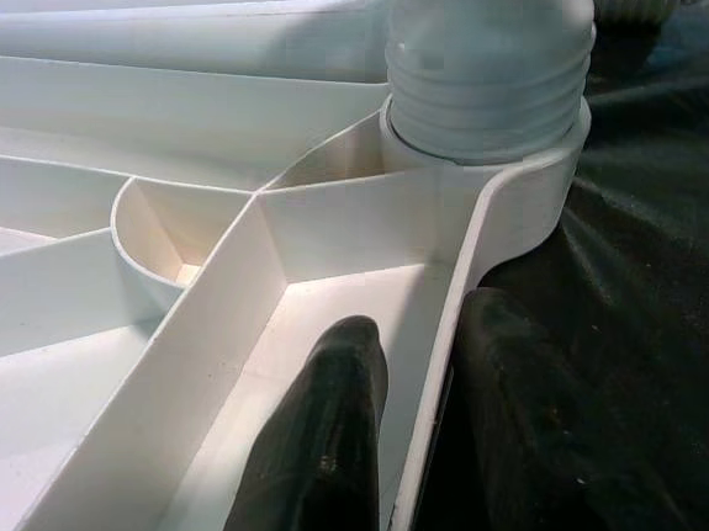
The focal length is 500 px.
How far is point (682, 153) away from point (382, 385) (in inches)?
5.45

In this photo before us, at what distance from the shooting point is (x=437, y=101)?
0.370 feet

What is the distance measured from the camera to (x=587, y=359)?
11.1 centimetres

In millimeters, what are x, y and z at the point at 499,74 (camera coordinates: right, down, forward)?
(30, -40, 104)

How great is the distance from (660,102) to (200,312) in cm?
17.4

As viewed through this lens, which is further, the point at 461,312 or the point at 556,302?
the point at 556,302

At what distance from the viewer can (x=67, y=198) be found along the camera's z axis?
0.17m

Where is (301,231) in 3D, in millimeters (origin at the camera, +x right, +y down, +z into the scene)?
(-15, -10, 144)

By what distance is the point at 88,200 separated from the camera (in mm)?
166

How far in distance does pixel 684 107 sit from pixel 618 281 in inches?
3.72

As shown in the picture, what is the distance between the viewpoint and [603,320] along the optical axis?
0.385 ft

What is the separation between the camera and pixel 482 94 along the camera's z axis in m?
0.11

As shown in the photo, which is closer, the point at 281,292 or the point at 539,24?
the point at 539,24

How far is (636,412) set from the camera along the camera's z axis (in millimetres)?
100

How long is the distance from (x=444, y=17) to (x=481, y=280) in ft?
0.21

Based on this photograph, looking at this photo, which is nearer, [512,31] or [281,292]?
[512,31]

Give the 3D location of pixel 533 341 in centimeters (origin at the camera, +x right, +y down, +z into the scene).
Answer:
(2.7, 1.1, 7.4)

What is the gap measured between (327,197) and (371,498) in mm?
86

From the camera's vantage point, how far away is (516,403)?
0.06 m

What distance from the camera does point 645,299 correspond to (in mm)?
120

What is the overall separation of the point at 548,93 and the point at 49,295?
0.14m
